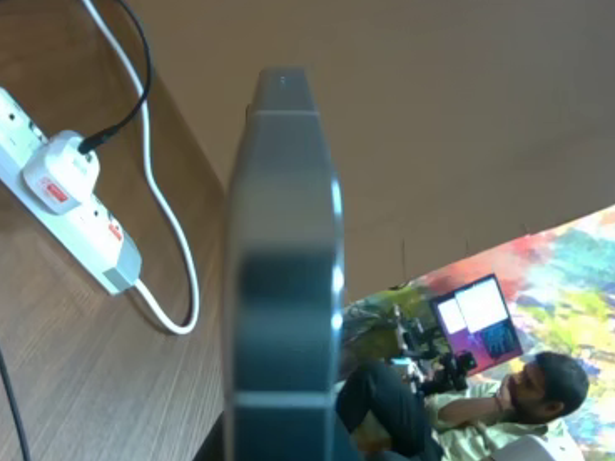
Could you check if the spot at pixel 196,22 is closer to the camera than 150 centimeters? Yes.
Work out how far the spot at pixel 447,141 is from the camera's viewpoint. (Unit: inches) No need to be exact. 34 inches or so.
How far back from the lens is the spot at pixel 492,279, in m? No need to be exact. About 2.63 meters.
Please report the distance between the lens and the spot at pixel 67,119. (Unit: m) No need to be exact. It's 0.54 meters away.
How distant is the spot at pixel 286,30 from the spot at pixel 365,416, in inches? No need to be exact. Roughly 58 inches in a straight line.
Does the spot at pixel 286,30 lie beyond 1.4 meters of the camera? No.
